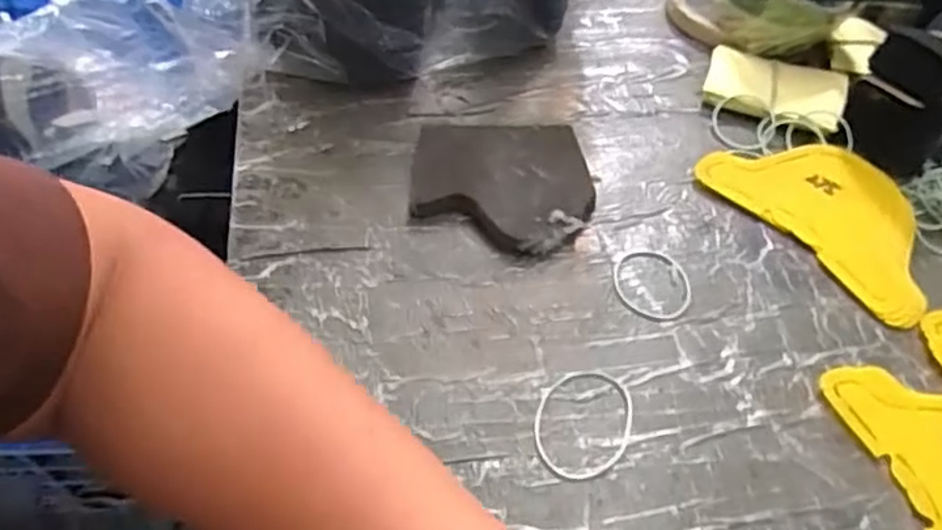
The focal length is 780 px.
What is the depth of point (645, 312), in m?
0.450
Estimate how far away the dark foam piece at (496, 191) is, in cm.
48.2
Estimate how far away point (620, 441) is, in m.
0.395
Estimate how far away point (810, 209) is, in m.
0.492
